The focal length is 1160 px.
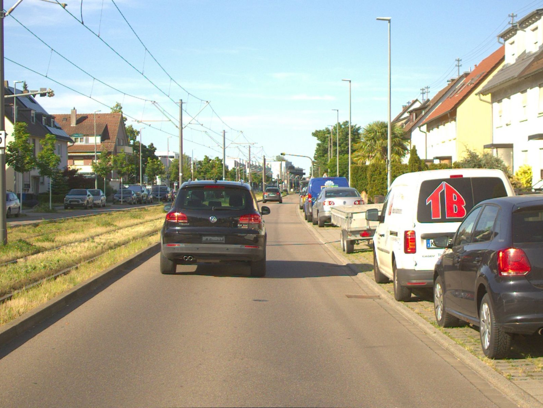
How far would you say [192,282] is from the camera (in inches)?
754

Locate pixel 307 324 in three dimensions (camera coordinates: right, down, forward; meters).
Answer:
(0.43, 1.41, 13.69)

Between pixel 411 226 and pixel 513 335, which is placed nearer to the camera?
pixel 513 335

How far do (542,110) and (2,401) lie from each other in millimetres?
44339

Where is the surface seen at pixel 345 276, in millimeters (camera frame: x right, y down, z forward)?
(1355, 1314, 21183)

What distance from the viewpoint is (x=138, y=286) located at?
18.0m

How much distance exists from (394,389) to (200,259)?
33.8ft

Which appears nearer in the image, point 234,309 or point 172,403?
point 172,403

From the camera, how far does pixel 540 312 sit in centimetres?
997

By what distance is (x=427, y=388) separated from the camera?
367 inches

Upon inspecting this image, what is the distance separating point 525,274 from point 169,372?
3.19 meters

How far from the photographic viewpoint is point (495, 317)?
10.5m

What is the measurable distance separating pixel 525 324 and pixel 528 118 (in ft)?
147

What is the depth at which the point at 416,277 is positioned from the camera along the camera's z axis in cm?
1530

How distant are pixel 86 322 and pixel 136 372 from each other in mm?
3584

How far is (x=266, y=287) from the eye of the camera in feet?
60.6

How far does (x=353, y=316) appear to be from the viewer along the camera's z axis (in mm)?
14777

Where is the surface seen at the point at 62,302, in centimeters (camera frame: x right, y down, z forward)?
(-265, 125, 1472)

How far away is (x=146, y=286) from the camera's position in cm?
1807

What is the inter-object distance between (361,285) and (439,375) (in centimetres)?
942

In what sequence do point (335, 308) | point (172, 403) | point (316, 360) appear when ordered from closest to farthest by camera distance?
point (172, 403)
point (316, 360)
point (335, 308)

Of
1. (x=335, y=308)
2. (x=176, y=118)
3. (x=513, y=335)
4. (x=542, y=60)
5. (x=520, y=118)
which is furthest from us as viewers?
(x=176, y=118)

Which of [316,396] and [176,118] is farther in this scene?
[176,118]
